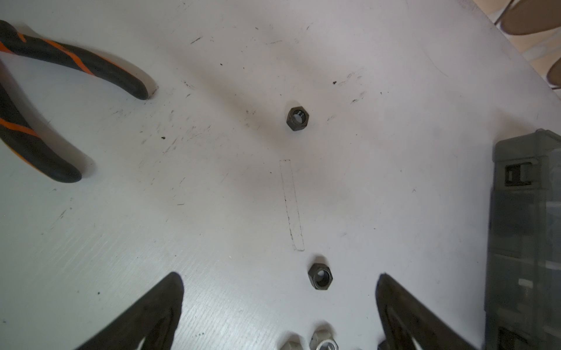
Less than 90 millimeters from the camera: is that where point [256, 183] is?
nope

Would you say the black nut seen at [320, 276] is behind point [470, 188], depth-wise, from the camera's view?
nope

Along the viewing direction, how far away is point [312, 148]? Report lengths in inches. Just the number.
8.5

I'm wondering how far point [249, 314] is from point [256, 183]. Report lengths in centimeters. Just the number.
11.5

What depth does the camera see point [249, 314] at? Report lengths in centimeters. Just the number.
18.3

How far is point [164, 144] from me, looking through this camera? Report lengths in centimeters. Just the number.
17.9

